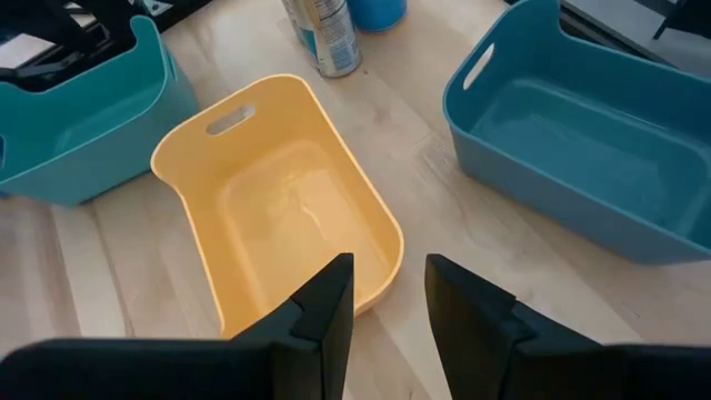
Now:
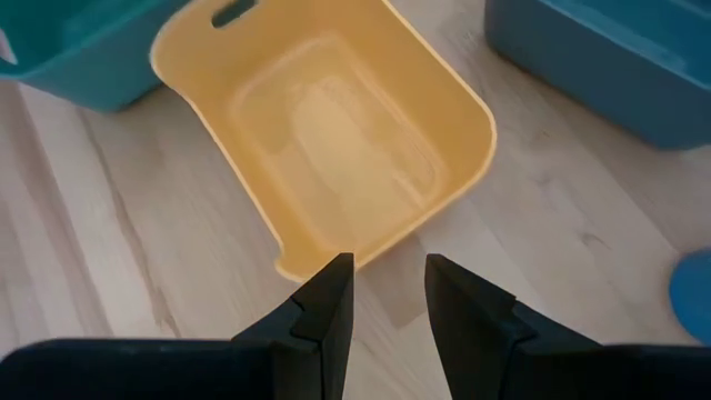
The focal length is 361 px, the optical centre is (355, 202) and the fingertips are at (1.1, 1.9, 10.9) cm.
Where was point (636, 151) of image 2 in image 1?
[616, 266]
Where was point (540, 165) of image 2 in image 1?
[523, 282]
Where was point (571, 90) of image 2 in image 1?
[543, 212]
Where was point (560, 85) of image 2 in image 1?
[532, 207]
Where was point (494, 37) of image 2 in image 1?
[464, 162]
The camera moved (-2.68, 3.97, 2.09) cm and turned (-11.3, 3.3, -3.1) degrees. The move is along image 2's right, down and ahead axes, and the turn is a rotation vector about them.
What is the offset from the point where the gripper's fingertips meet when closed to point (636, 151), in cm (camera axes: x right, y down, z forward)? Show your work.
Same point in image 1: (616, 266)
Lens distortion: small
Without the rotation = (616, 266) rotated by (11.3, -3.3, 3.1) degrees = (580, 206)
Parallax in x = 580 − 636 = -56 px
Pixels from centre = 580 − 355 = 225 px
Depth = (focal length × move right − pixels from centre × move ahead) / parallax = (361 × (-2.68) − 225 × 2.09) / (-56) = (-967.48 − 470.25) / (-56) = -1437.73 / (-56) = 25.7 cm
Right of the camera ≈ 20.2 cm
Down from the camera ≈ -3.7 cm
Offset = (right, down, depth) − fingertips = (20.2, -3.7, 25.7) − (1.1, 1.9, 10.9) = (19.1, -5.6, 14.8) cm
Between the fingers? no
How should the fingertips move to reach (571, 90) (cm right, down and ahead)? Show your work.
Same point in image 1: (543, 212)
Lens distortion: small
Without the rotation = (543, 212) rotated by (11.3, -3.3, 3.1) degrees = (520, 150)
Parallax in y = 150 − 90 = 60 px
Pixels from centre = 150 − 202 = -52 px
Depth = (focal length × move down − pixels from centre × move ahead) / parallax = (361 × 3.97 − (-52) × 2.09) / 60 = (1433.17 − (-108.68)) / 60 = 1541.85 / 60 = 25.7 cm
Right of the camera ≈ 15.5 cm
Down from the camera ≈ -8.1 cm
Offset = (right, down, depth) − fingertips = (15.5, -8.1, 25.7) − (1.1, 1.9, 10.9) = (14.4, -10.0, 14.8) cm
Between the fingers? no
